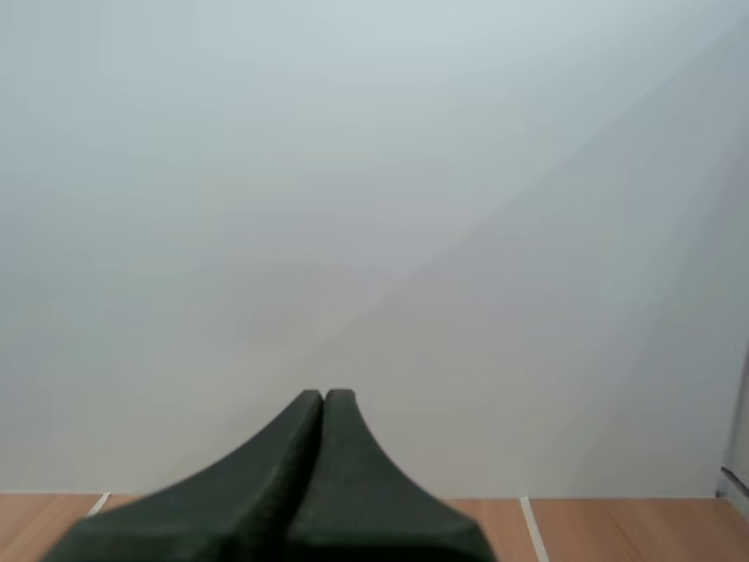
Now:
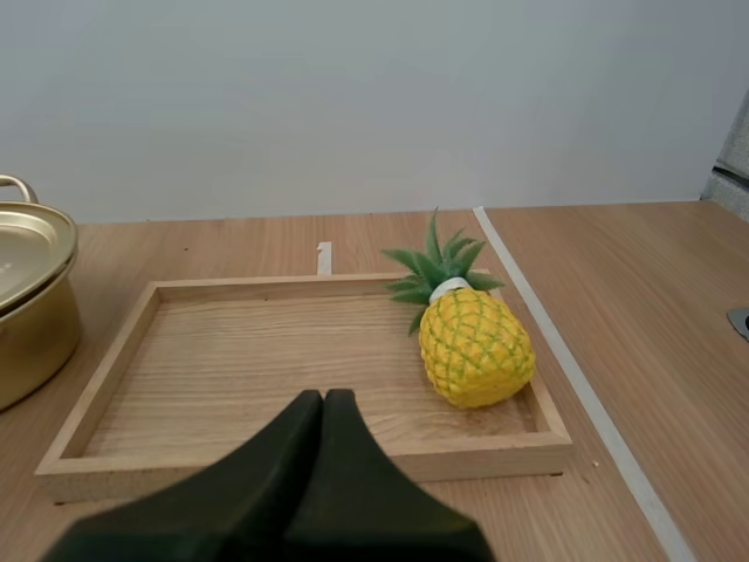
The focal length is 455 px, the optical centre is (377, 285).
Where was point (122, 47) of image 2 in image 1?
[282, 398]
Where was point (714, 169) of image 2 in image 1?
[723, 469]
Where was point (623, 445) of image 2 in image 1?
out of view
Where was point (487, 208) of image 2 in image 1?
[531, 499]
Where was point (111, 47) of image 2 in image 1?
[276, 398]
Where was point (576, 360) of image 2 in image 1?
out of view
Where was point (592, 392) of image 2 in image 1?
out of view
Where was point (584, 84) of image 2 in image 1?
[596, 417]
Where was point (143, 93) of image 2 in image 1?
hidden
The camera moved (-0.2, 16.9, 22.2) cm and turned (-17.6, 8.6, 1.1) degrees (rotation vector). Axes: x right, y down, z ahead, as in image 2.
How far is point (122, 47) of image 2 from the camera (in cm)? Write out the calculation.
Match in image 1: (282, 398)
Lens distortion: small
Without the rotation = (282, 398) rotated by (17.6, -8.6, -1.1) degrees = (212, 260)
Shift in y = 260 − 47 = 213 px
Pixels from centre = 260 − 285 = -25 px
Depth = (focal length × move down − pixels from centre × move ahead) / shift = (455 × 16.9 − (-25) × 22.2) / 213 = (7689.5 − (-555)) / 213 = 8244.5 / 213 = 38.7 cm
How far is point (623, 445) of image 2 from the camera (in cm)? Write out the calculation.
Match in image 1: out of view, so can't triangulate
Estimated depth ≈ 25.2 cm
